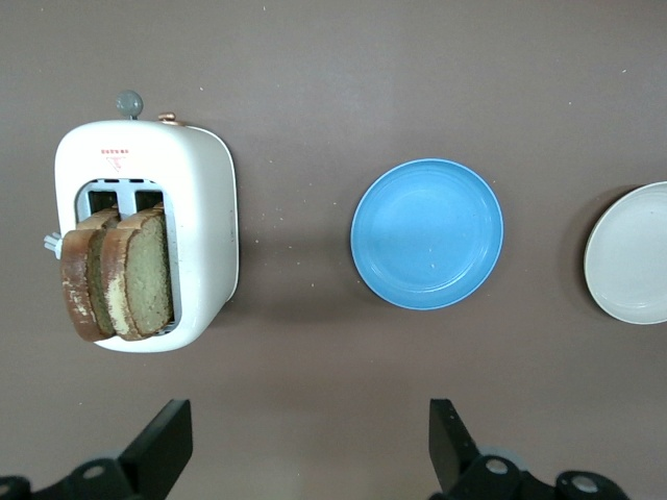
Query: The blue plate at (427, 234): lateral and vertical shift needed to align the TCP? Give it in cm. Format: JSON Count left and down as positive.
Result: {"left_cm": -13.1, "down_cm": -5.5}
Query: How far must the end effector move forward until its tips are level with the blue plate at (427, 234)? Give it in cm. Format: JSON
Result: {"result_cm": 38.2}
